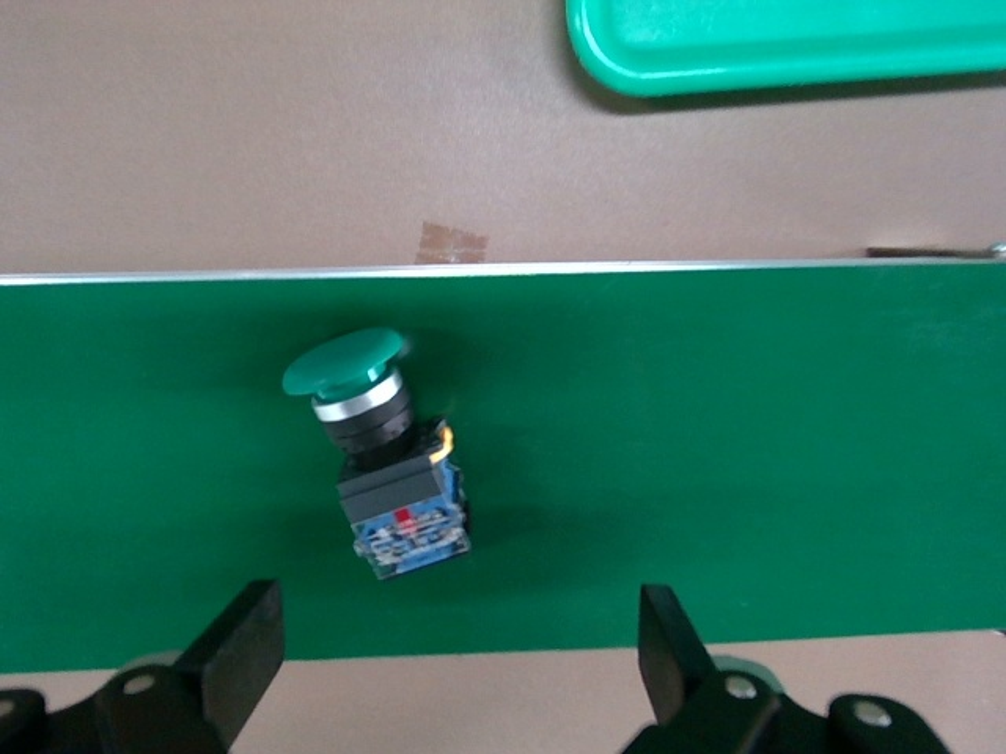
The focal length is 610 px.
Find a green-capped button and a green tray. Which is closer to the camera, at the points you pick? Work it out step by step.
Green-capped button: at (337, 369), depth ≈ 18.6 cm
Green tray: at (648, 47), depth ≈ 24.9 cm
Comparison: 18.6 < 24.9
Answer: green-capped button
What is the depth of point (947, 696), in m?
0.337
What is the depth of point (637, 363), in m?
0.213
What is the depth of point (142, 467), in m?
0.213
